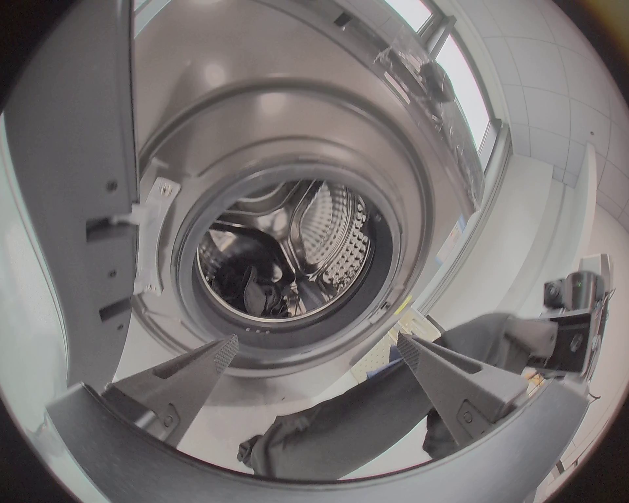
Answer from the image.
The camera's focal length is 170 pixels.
**Estimate how far the spot at pixel 193,183 lies from the spot at pixel 438,141 in the physical scene.**
The segment joining the spot at pixel 438,141 and the spot at pixel 193,183 has a length of 290 millimetres.

**Determine whether the spot at pixel 234,220 is positioned farther from the camera than the spot at pixel 207,317. Write 1 for yes and 0 for no.**
1

**hey which is further back, the spot at pixel 193,183 or the spot at pixel 438,141**
Of the spot at pixel 193,183 and the spot at pixel 438,141, the one with the larger depth is the spot at pixel 438,141.

**Not the pixel distance, the real one: how far is the spot at pixel 181,238 from the spot at pixel 241,294?**
The direct distance between the spot at pixel 181,238 and the spot at pixel 241,294 works out to 257 millimetres.

**Let me know the depth of the spot at pixel 398,153.**
In this image, the depth of the spot at pixel 398,153 is roughly 177 millimetres.

